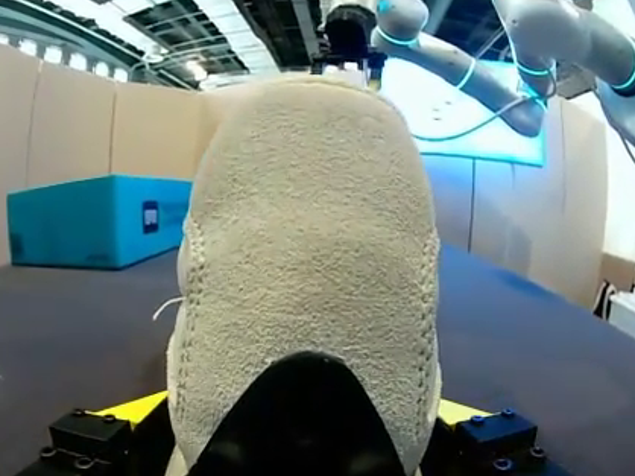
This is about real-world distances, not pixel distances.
(1) Give me the direct distance from the spot at (x=202, y=58) to the spot at (x=114, y=238).
Solution: I get 5784 mm.
(2) What distance separates the spot at (x=66, y=355) from the spot at (x=26, y=361)?
Solution: Around 33 mm, point to point.
(3) How much more remote from the camera is the spot at (x=231, y=95) than the spot at (x=514, y=447)?
Solution: Approximately 2499 mm.
(4) Estimate the distance from the camera to the spot at (x=66, y=355).
Solution: About 160 mm from the camera.
(5) Give me the range from the camera to the spot at (x=202, y=58).
Solution: The spot at (x=202, y=58) sits about 4866 mm away.
